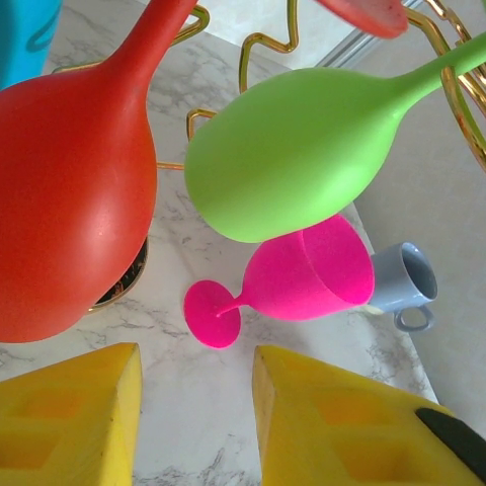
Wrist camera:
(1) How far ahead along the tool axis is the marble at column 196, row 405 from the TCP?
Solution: 17.6 cm
